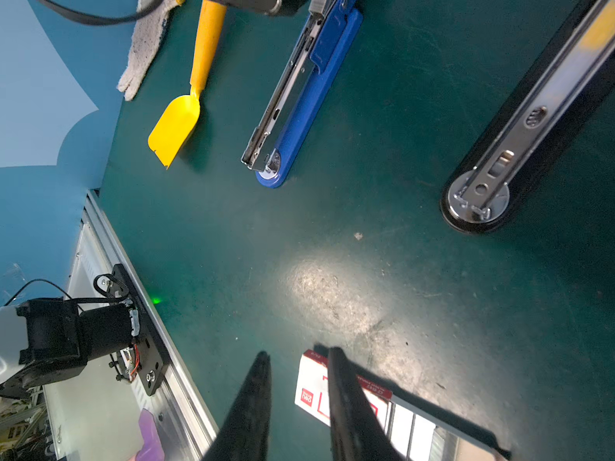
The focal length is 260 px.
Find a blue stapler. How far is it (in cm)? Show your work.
Location: (335, 20)
Edges: (280, 80), (323, 99)
Size in pixels = sqrt((323 - 280)^2 + (99 - 80)^2) = 47 px
Physical size ≈ 3.8 cm
Depth = focal length * physical size / size in pixels = 260 * 3.8 / 47 = 21.0 cm
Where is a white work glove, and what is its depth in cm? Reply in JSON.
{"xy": [150, 26], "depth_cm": 39.9}
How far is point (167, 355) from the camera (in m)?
0.35
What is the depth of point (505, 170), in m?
0.13
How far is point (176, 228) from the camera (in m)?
0.35
